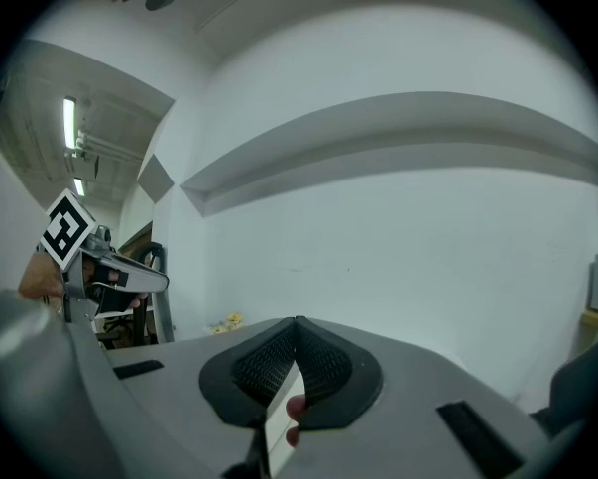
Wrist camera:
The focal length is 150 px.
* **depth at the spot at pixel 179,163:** 63 cm
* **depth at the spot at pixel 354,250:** 43 cm
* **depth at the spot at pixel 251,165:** 58 cm
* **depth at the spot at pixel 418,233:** 36 cm
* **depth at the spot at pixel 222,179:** 65 cm
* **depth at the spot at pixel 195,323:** 64 cm
